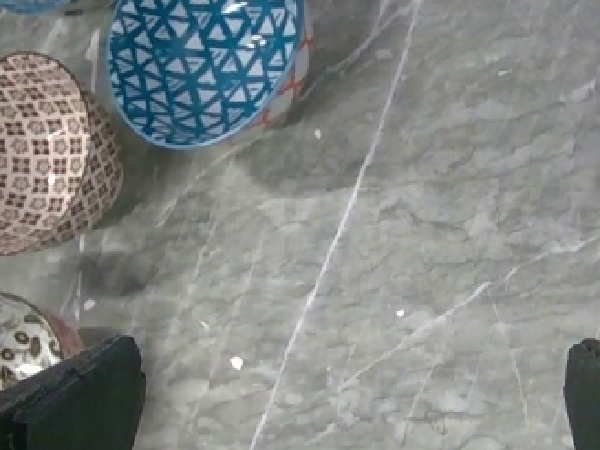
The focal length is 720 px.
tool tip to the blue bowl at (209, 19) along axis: 28 centimetres
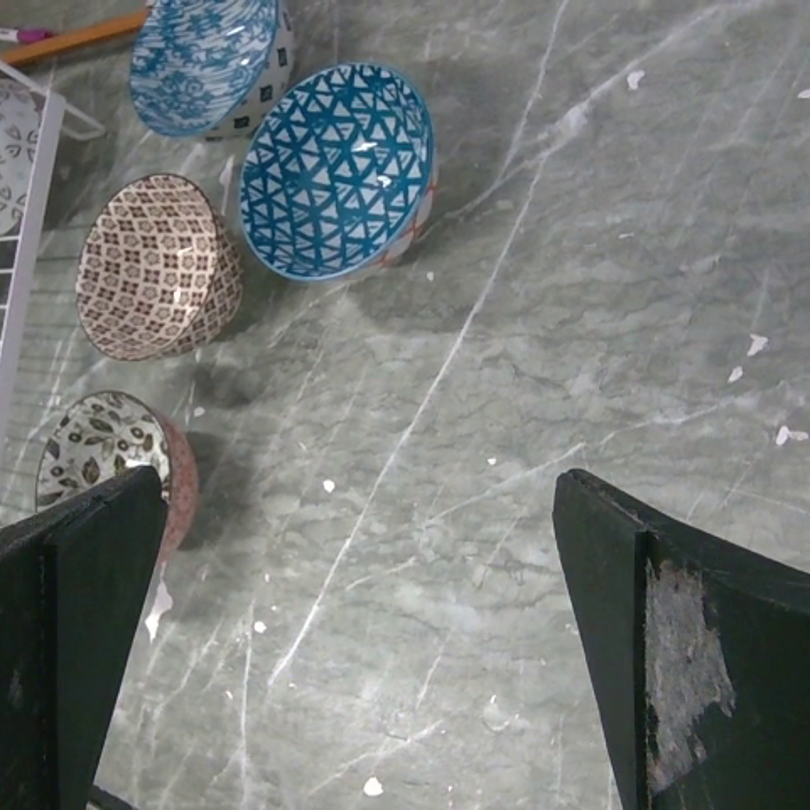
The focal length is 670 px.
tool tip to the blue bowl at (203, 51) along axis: 38 centimetres
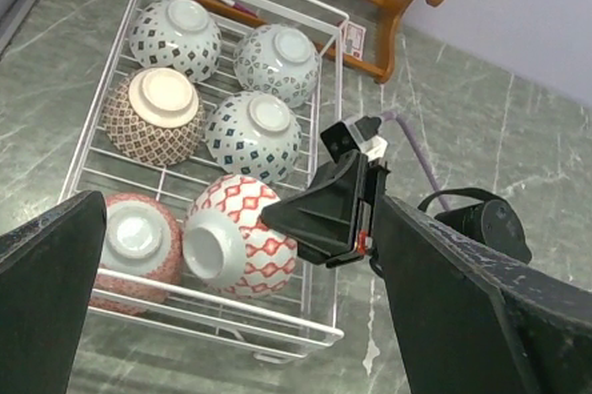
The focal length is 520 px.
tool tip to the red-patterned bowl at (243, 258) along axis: 12 centimetres
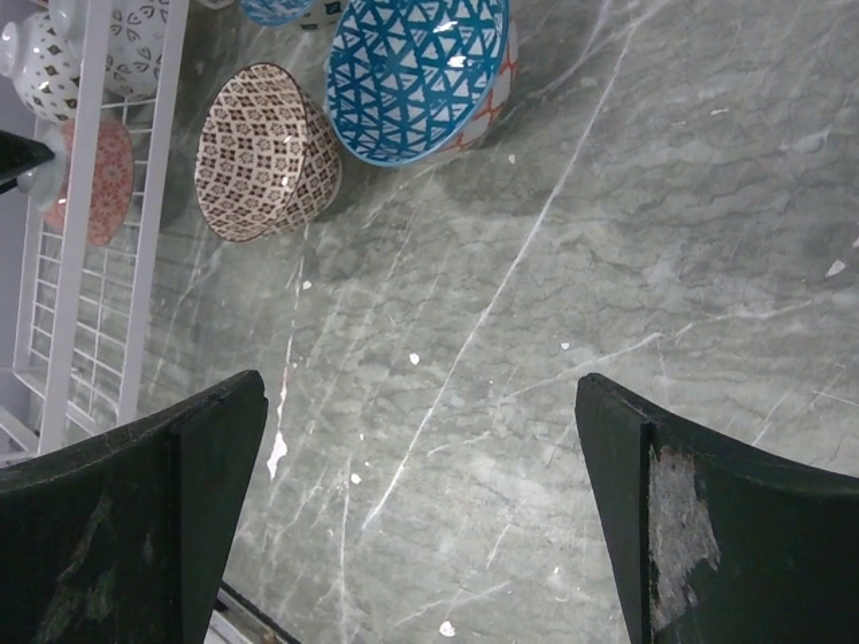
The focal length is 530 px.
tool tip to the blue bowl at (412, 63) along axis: 24 centimetres
